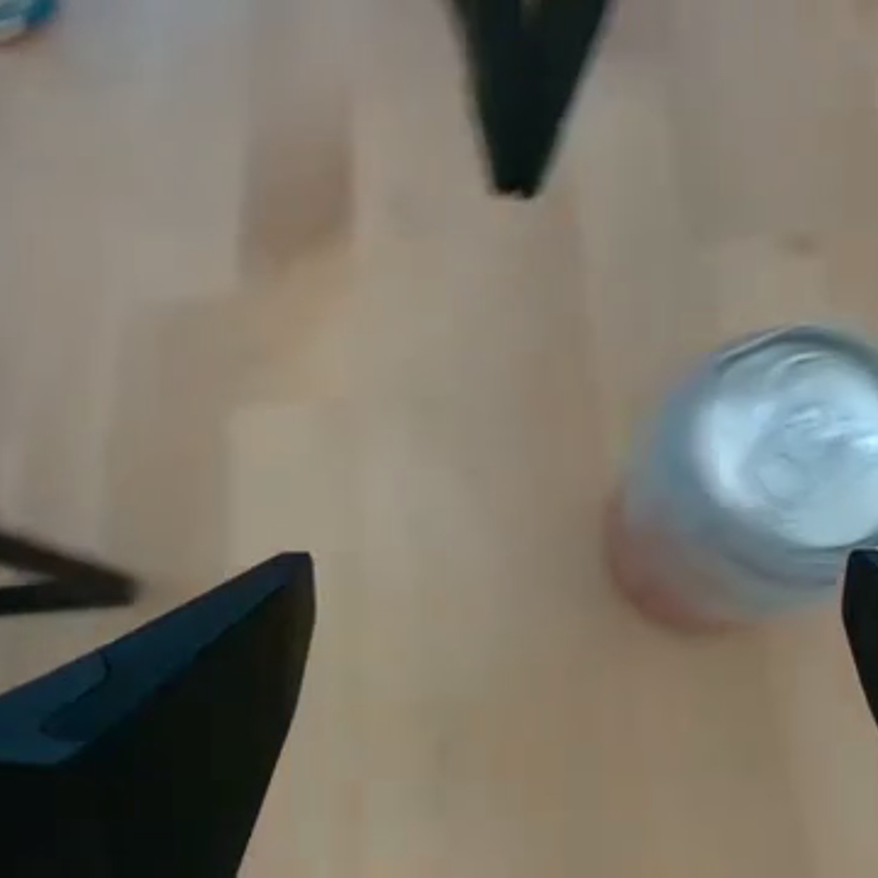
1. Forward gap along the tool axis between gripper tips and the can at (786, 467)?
~2.2 inches
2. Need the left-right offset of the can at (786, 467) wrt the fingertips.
2.0 inches right
